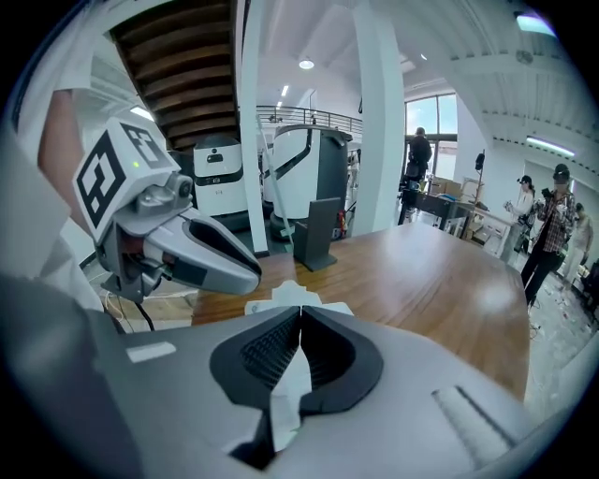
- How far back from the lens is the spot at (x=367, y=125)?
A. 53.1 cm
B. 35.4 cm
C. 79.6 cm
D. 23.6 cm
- C.
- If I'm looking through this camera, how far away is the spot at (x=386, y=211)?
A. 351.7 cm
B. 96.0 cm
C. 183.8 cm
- B.
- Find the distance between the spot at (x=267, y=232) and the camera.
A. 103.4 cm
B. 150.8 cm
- B.
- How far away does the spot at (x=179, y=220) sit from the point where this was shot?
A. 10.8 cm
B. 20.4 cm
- A.
